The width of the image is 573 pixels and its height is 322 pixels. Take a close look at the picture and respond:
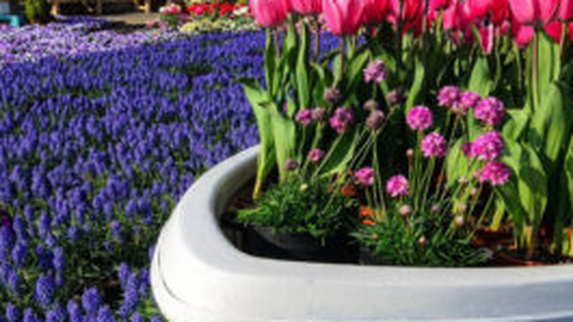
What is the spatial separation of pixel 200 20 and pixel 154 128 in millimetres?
12148

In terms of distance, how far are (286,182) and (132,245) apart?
1.70m

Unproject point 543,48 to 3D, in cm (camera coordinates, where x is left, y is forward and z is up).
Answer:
(-84, 231, 37)

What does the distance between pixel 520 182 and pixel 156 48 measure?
9639 millimetres

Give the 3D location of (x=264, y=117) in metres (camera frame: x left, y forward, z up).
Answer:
(0.08, 2.57, 0.16)

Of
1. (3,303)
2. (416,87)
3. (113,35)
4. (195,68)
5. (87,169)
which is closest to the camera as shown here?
(416,87)

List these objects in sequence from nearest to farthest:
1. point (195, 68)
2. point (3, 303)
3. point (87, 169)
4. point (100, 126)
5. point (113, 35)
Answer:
point (3, 303), point (87, 169), point (100, 126), point (195, 68), point (113, 35)

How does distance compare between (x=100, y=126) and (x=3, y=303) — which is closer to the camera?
(x=3, y=303)

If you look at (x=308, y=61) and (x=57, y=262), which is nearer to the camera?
(x=308, y=61)

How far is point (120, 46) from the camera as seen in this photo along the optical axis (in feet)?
40.7

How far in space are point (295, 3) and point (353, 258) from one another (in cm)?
91

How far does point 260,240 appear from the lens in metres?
2.27

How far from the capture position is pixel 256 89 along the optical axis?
268 centimetres

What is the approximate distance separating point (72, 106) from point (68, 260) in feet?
11.8

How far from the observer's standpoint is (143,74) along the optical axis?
8568 mm

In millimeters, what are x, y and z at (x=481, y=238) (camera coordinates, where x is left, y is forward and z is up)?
(-653, 2356, -262)

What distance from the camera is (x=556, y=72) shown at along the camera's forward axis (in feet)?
7.30

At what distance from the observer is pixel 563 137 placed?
2.06m

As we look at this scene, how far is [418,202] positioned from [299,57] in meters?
0.69

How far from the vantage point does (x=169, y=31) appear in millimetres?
15901

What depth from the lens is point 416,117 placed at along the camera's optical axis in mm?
2113

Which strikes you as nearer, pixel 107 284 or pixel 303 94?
pixel 303 94

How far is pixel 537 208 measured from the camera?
2118 millimetres
